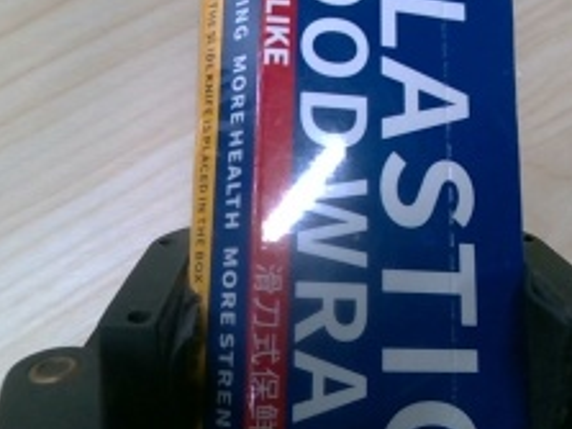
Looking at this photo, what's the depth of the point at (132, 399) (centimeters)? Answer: 7.2 cm
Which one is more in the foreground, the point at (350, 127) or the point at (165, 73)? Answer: the point at (350, 127)
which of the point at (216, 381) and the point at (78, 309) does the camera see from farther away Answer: the point at (78, 309)
